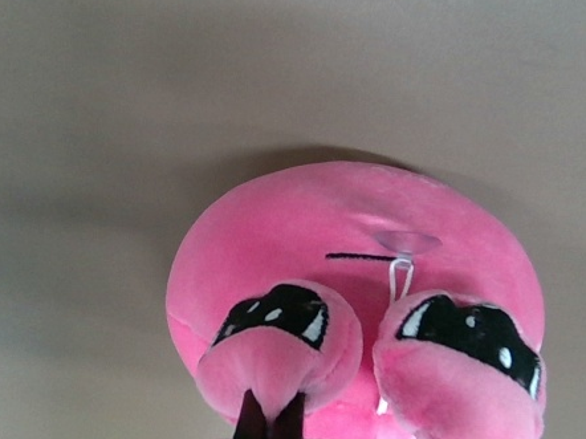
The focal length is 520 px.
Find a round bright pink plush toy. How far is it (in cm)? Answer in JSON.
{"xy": [350, 285], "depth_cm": 19.7}
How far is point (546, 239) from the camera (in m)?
0.32
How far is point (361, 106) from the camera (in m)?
0.28
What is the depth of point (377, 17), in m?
0.26
